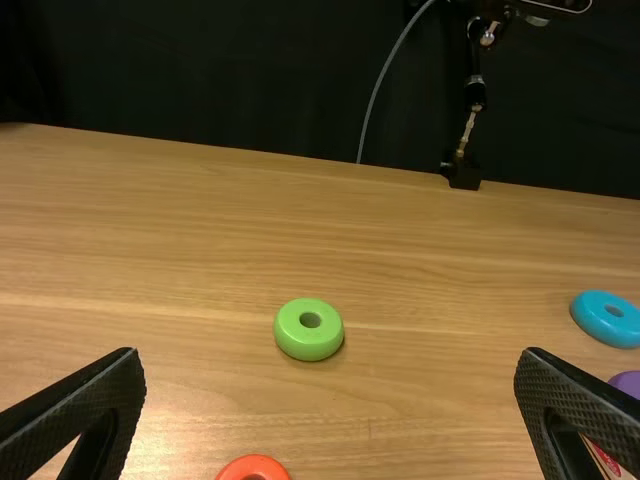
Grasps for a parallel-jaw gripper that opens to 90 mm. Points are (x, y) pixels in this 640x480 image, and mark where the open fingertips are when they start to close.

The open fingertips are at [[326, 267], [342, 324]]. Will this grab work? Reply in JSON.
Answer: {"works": false, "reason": "finger_hits_object"}

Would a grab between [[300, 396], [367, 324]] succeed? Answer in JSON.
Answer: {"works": false, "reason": "slips"}

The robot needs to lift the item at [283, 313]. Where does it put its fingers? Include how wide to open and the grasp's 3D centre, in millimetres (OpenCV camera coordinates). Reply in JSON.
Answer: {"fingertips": [[259, 326], [355, 344]], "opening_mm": 74, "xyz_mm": [-12, 74, 296]}

